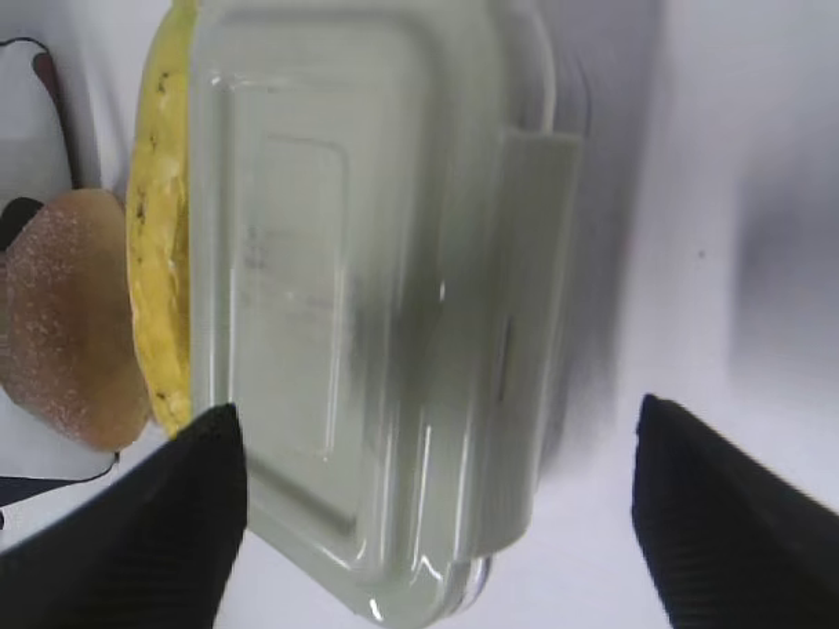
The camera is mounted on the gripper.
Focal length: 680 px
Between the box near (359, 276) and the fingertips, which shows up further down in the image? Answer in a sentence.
In the image, the fingertips appear further down.
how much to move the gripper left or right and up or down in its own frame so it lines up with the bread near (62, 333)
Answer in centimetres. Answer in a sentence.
Go 14.9cm left and 5.1cm down.
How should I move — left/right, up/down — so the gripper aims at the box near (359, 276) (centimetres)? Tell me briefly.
1.6cm left and 2.1cm up, then it's aligned.
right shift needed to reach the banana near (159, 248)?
no
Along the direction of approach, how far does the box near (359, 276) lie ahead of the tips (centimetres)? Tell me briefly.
About 3.0cm along the axis.
